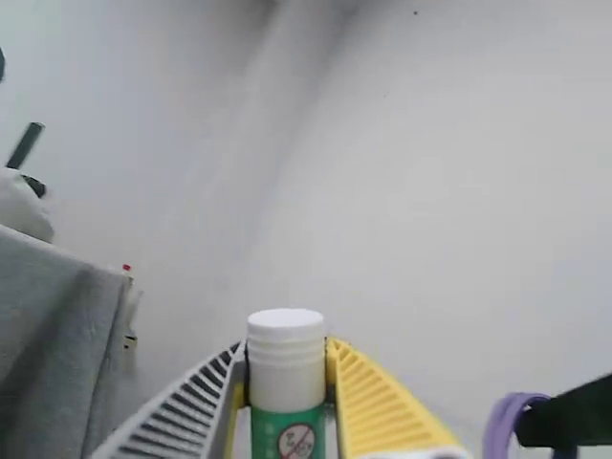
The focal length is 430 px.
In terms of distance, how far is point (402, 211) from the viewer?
1.084 m

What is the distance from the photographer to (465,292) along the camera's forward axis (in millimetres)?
861

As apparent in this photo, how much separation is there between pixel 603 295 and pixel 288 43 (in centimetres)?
148.5

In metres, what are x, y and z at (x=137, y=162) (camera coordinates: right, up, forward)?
(-0.662, 0.260, 1.823)

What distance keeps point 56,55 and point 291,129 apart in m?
0.965

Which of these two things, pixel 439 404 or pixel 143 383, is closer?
pixel 439 404

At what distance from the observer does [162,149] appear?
1.852m

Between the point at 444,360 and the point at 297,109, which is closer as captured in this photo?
the point at 444,360

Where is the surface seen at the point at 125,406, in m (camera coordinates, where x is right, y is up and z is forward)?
(-0.613, -0.659, 1.577)

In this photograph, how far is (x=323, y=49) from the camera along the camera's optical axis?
1.790 metres

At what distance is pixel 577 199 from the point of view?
0.758 metres

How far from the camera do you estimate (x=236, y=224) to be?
67.36 inches

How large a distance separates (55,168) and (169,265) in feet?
1.994

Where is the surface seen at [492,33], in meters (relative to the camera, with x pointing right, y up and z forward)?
(0.482, 0.465, 1.067)

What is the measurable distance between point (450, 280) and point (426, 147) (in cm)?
37.1

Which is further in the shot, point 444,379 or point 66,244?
point 66,244

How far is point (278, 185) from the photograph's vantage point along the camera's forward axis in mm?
1650

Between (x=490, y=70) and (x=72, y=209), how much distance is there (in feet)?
5.133

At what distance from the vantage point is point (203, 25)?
1.923m

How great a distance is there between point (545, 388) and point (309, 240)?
0.779 metres

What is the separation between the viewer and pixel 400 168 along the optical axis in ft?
3.771
